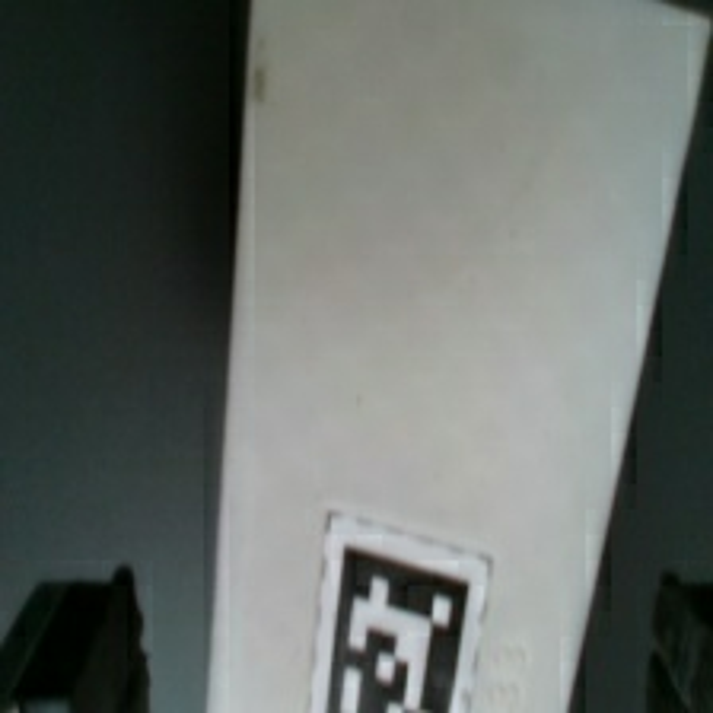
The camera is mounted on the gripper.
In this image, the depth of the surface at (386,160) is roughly 6.9 cm.
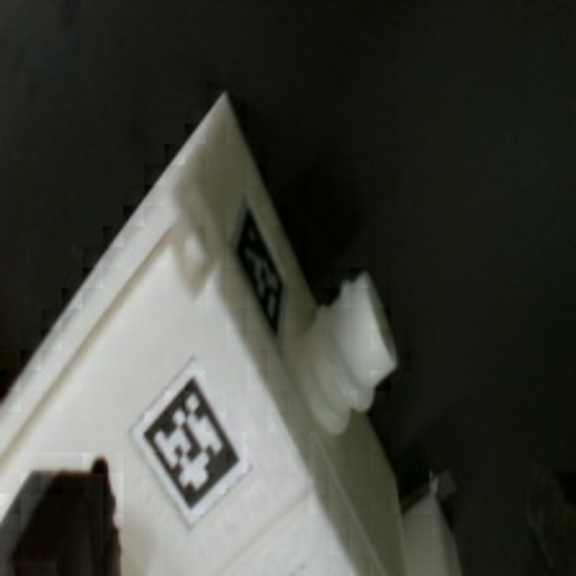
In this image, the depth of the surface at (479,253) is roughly 15.5 cm.
